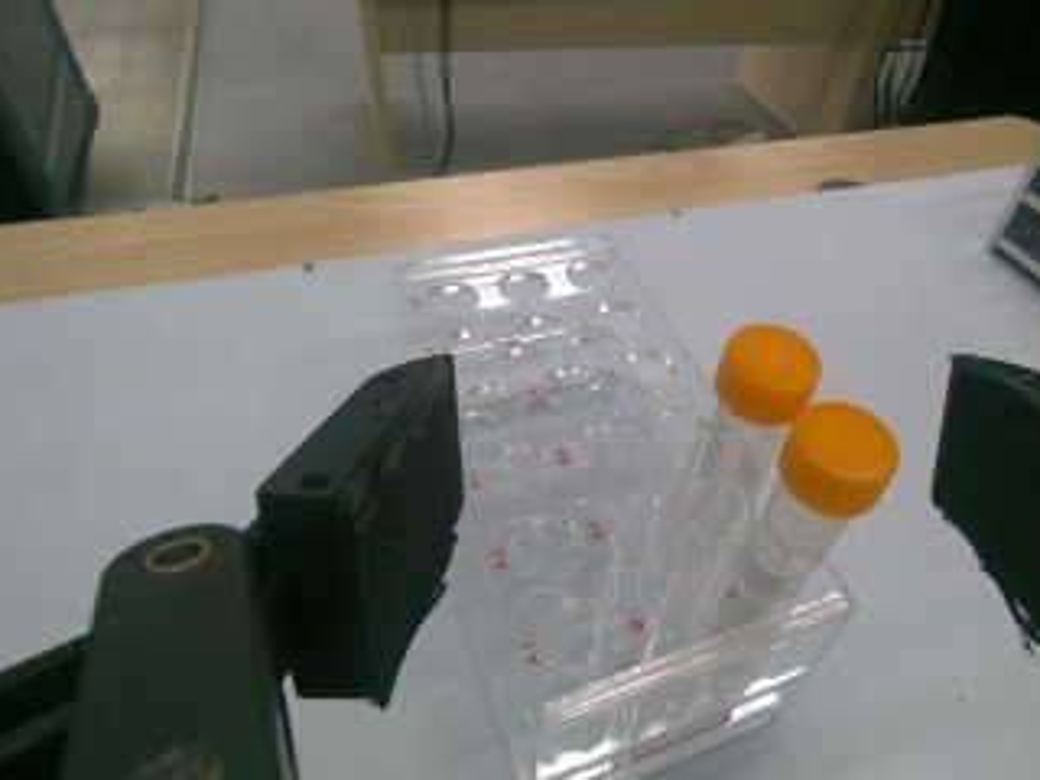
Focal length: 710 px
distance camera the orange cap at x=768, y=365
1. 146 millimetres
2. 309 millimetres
1. 146 millimetres

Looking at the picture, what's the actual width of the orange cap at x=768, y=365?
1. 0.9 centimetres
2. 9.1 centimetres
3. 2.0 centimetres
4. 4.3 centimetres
3. 2.0 centimetres

